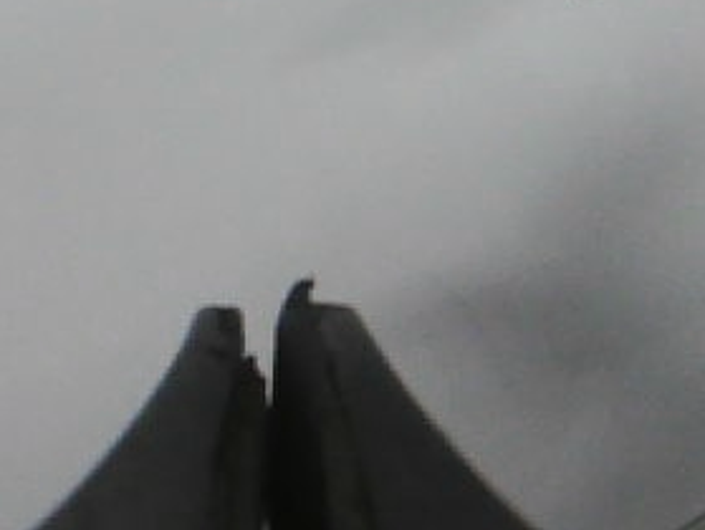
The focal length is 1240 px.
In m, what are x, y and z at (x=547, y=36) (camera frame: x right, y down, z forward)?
(0.067, -0.079, 0.427)

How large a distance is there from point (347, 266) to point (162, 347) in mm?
66

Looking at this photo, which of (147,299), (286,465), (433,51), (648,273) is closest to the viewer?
(286,465)

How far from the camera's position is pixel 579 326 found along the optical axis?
448 millimetres

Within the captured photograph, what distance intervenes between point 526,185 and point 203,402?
33.6 centimetres

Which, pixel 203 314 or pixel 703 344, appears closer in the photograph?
pixel 203 314

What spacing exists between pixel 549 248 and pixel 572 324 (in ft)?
0.10

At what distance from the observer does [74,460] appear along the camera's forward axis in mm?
366

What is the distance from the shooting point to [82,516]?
8.4 cm

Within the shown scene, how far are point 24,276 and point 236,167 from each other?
72 millimetres

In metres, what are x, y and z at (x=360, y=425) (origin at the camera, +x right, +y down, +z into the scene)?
(0.001, 0.012, 0.100)

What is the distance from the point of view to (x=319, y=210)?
394 mm

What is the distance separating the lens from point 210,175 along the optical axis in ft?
1.23

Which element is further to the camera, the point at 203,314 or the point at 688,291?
the point at 688,291

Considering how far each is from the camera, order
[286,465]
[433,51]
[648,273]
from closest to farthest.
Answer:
[286,465] < [433,51] < [648,273]

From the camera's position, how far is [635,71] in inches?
17.51

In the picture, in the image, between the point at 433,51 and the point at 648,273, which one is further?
the point at 648,273

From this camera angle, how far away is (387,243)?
0.41 metres

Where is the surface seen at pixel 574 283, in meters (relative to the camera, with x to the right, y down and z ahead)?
(0.078, 0.006, 0.445)

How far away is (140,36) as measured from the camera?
0.36 meters

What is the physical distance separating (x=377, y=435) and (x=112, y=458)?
0.02 metres

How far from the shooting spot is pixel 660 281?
46.2 cm
